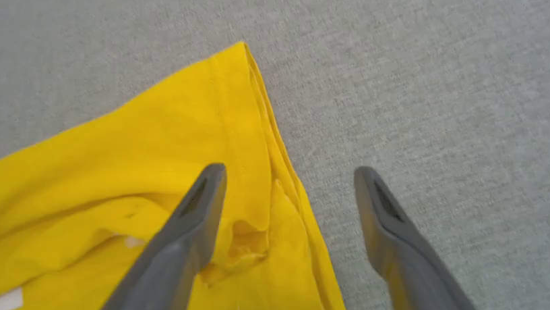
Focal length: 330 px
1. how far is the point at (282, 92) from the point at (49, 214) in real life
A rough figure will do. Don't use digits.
one hundred twenty millimetres
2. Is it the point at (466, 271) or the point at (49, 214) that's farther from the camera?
the point at (49, 214)
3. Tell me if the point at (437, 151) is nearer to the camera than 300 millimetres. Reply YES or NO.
YES
